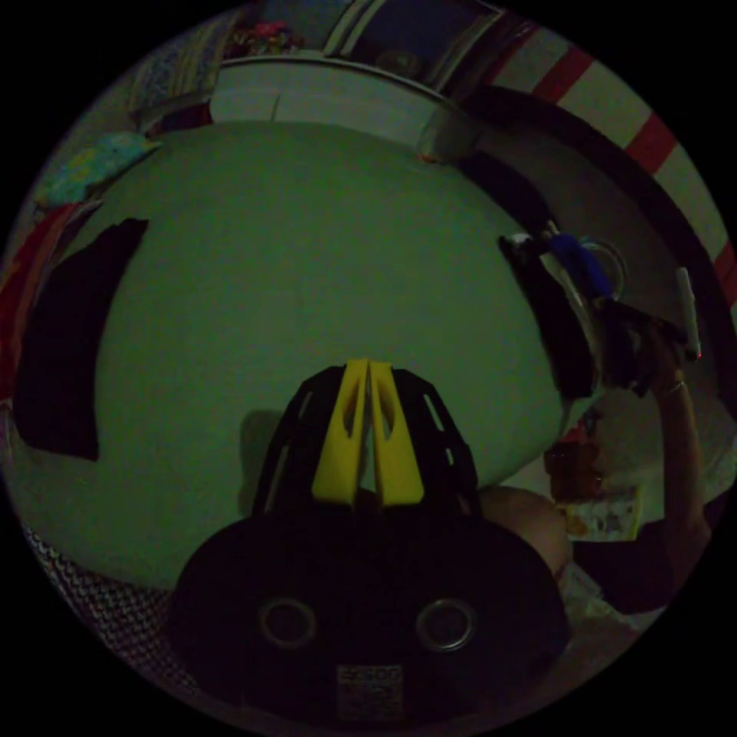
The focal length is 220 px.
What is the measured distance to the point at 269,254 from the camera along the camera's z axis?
0.215 metres

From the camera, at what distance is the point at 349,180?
343 millimetres

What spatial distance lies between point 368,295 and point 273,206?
21.1 cm

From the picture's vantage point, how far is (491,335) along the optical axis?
0.978 feet

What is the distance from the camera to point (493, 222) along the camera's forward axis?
1.806ft

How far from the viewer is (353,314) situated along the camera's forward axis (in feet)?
0.740

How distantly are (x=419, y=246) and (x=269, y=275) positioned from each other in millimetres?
241

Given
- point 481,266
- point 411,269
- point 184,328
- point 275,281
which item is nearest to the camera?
point 184,328

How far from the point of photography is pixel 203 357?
0.161 meters

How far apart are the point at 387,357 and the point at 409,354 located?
2.8 cm

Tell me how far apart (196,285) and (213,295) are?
0.028 m

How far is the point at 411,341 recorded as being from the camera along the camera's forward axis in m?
0.240

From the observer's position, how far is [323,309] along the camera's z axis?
0.709ft

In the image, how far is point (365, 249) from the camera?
268 mm

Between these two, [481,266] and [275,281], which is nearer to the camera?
[275,281]

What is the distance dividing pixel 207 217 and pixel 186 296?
150 mm

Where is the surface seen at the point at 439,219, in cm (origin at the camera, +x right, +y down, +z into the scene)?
(14.8, -33.4, 38.4)

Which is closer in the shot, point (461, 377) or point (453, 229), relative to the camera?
point (461, 377)

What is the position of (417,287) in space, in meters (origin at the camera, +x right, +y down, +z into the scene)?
(0.062, -0.117, 0.274)

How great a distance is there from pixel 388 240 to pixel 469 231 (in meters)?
0.282

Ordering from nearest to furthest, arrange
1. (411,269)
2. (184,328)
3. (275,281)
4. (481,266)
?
(184,328)
(275,281)
(411,269)
(481,266)

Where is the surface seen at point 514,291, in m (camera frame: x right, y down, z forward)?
(0.305, -0.176, 0.379)

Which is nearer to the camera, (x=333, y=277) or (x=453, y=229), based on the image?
(x=333, y=277)
